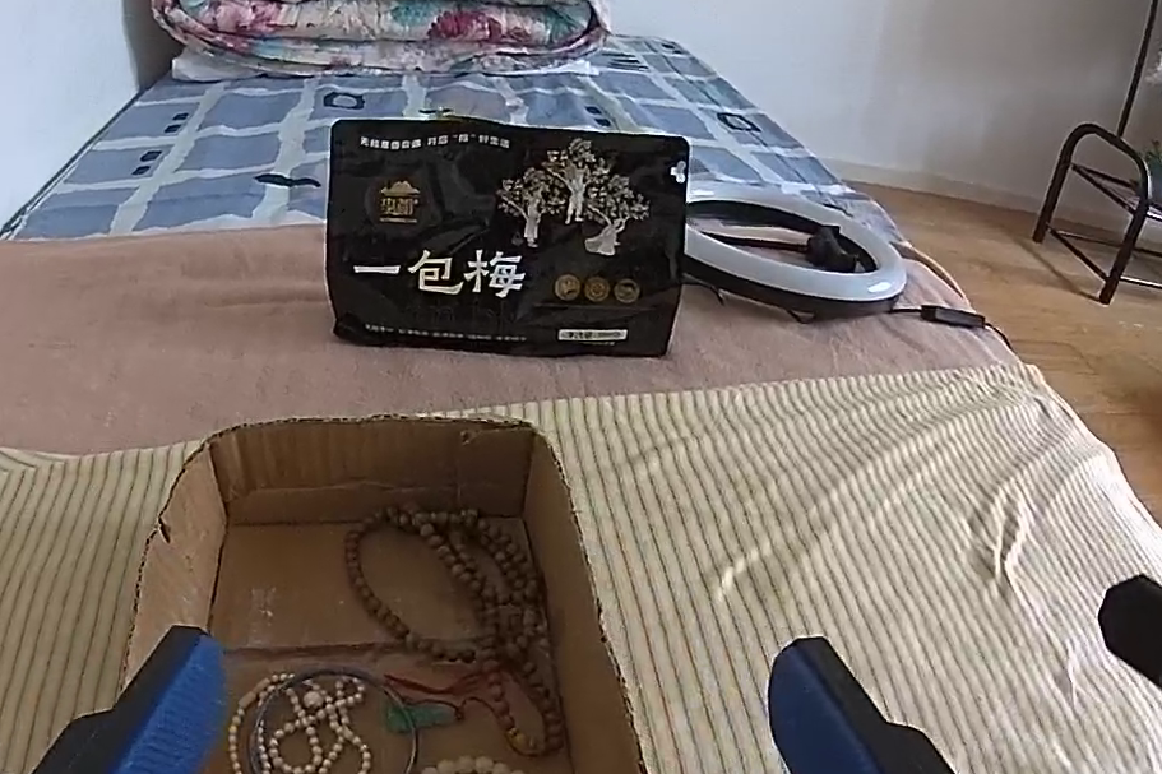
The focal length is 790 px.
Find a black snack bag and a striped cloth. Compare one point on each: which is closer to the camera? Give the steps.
Black snack bag: pixel (468, 233), depth ≈ 50.6 cm
Striped cloth: pixel (949, 527), depth ≈ 42.4 cm
Depths: 42.4 < 50.6
Closer: striped cloth
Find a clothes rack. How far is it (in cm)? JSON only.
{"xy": [1112, 188], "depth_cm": 146.6}
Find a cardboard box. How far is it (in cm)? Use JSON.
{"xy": [248, 543], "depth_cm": 38.0}
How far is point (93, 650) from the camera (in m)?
0.324
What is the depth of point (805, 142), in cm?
179.5
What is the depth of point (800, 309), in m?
0.596
